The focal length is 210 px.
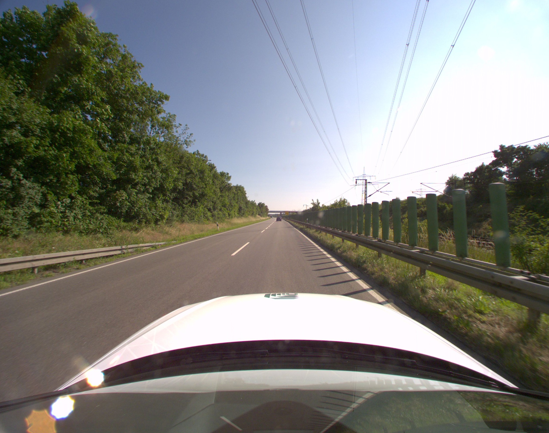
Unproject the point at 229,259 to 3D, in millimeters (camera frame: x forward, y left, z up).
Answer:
(7381, 1747, -1576)

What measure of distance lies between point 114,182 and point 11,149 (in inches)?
246

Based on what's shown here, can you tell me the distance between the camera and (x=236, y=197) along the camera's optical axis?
43.5 metres

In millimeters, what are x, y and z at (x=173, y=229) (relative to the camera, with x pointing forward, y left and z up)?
(18219, 9275, -1257)

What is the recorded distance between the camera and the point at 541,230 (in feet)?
77.2

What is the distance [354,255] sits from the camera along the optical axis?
7198 millimetres

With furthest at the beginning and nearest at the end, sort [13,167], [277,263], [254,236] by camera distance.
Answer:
1. [254,236]
2. [13,167]
3. [277,263]

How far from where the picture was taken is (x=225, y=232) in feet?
68.2

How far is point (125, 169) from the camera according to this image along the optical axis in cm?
1414

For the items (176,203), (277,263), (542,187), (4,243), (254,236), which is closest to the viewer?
(277,263)

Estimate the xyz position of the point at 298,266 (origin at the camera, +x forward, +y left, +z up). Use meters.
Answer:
(6.23, -0.62, -1.53)

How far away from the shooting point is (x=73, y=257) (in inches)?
261

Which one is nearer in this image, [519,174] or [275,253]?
[275,253]

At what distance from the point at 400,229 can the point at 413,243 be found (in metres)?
0.79

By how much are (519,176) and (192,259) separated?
46.6m

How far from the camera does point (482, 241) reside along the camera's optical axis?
6.50m

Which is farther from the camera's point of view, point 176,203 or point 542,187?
point 542,187

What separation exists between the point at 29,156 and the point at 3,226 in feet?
9.33

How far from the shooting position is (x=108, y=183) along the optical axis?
42.2 ft

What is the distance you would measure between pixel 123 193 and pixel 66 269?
288 inches

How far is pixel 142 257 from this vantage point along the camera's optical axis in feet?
26.7

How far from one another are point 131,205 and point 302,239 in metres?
11.7

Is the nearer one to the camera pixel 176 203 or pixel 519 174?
pixel 176 203
